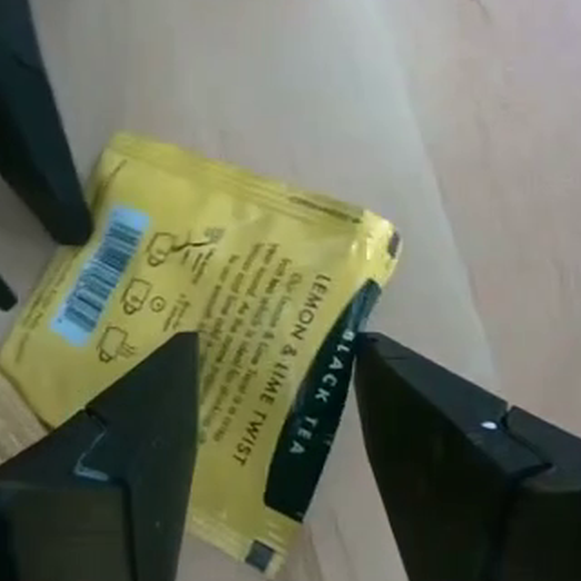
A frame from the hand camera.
Could you estimate how far the yellow sachet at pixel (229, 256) is from the fingertips of the gripper? Report lengths in centimeters. Number only.
2.7
